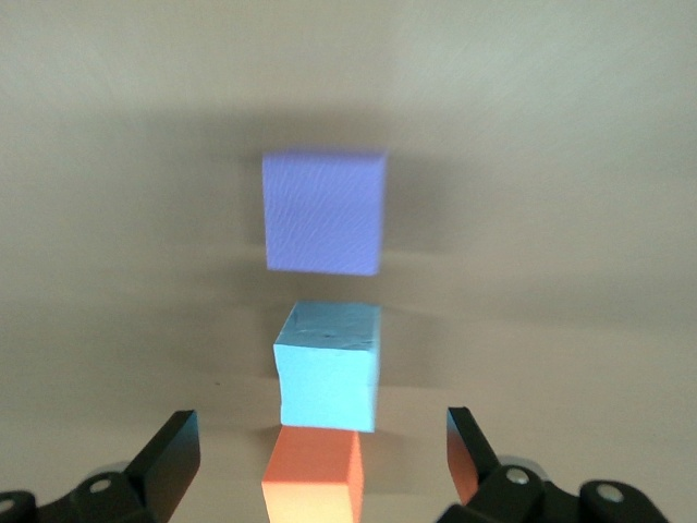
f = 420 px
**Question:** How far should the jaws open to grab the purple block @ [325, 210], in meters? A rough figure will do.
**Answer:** 0.06

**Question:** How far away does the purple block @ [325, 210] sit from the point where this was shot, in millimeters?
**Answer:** 214

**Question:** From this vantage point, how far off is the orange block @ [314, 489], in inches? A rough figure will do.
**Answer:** 11

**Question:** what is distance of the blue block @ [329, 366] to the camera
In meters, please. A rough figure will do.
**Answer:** 0.24

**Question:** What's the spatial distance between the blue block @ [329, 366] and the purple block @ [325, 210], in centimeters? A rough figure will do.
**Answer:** 9

